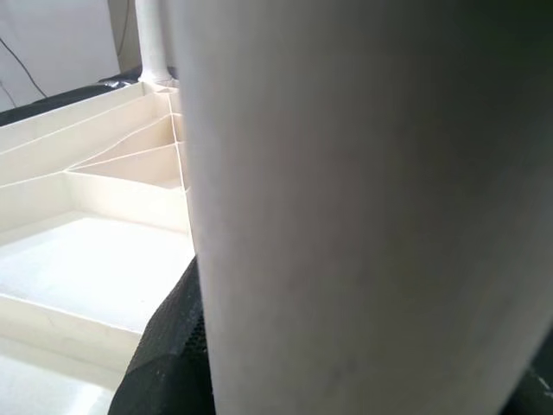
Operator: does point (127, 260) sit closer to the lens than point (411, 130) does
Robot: no
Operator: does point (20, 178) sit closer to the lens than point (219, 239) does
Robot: no
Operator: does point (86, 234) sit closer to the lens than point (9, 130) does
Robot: yes
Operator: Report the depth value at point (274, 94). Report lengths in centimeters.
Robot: 4 centimetres
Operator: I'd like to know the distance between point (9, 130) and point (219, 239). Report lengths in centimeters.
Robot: 31 centimetres
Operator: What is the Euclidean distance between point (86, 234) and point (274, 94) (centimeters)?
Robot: 21 centimetres
